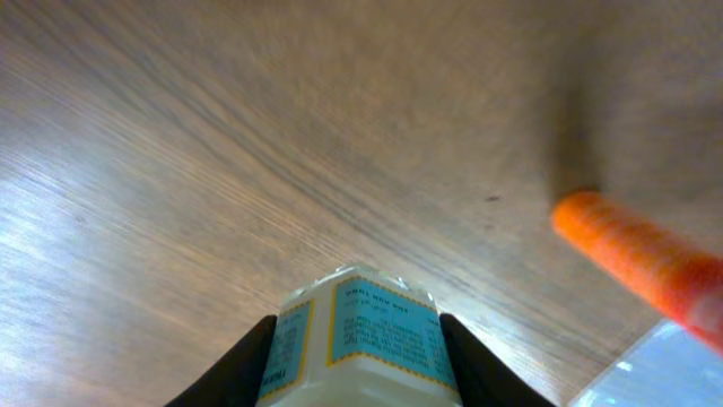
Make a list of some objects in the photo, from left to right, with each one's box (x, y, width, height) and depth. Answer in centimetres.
1. orange bottle: [552, 191, 171, 165]; 12.8 cm
2. clear plastic container: [568, 320, 155, 87]; 24.5 cm

